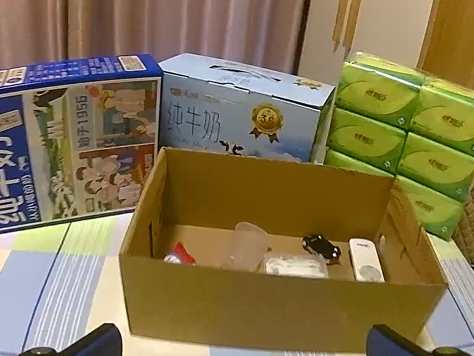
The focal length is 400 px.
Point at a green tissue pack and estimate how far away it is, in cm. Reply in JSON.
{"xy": [413, 140], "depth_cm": 57.8}
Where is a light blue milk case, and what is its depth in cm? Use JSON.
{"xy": [245, 113], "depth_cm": 53.9}
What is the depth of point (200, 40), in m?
1.325
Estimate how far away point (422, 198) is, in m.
0.619
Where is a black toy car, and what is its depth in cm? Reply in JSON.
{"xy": [322, 247], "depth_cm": 55.5}
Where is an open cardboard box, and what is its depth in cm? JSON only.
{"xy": [282, 304], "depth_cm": 37.8}
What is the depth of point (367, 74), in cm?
56.0
